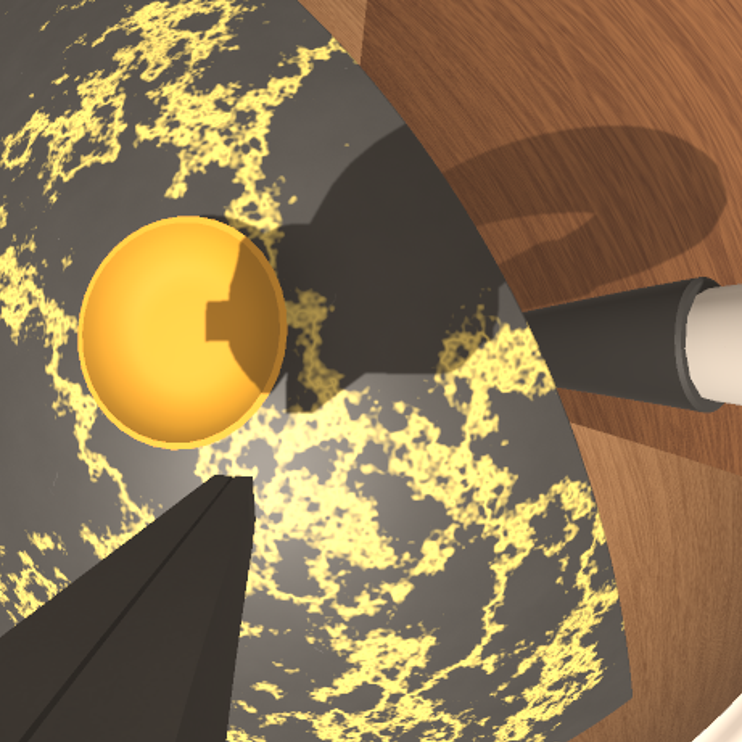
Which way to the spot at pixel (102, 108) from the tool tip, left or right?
Left.
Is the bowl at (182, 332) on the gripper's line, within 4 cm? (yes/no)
No.
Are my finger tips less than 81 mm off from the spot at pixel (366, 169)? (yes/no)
No.
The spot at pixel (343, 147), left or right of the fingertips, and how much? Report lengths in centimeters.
Right: 3.4 cm.
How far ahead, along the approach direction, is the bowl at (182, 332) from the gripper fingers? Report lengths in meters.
0.069 m.
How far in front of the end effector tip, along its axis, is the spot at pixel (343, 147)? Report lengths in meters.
0.077 m.
